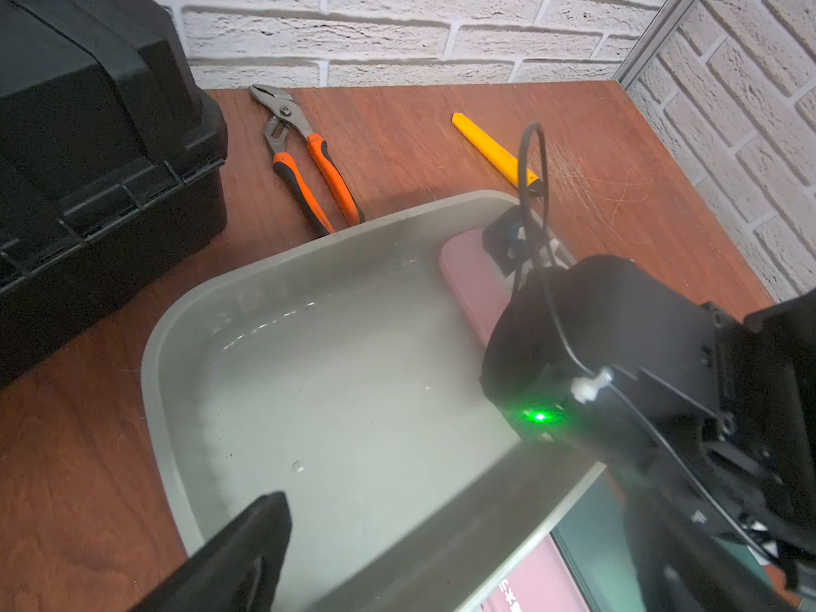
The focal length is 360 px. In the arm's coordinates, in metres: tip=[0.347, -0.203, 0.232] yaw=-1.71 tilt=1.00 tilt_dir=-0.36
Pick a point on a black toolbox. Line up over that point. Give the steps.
Black toolbox: at (88, 132)
Where the gripper would land: (368, 505)
Offset right in the image ≈ -0.170 m
Offset up in the image ≈ 0.153 m
Image right, in the arm's axes = (cos(yaw), sin(yaw)) = (cos(-1.71), sin(-1.71)) = (-0.139, -0.990)
Image up, in the arm's axes = (-sin(yaw), cos(yaw)) = (0.990, -0.139)
Move = offset right × image right + offset up × image up = -0.170 × (-0.139, -0.990) + 0.153 × (0.990, -0.139) = (0.175, 0.147) m
New position = tip + move = (0.347, -0.203) + (0.175, 0.147) = (0.522, -0.056) m
Distance to move = √(0.175² + 0.147²) = 0.229 m
Lined up before moving (within 0.02 m)? 0.229 ≥ 0.02, so no
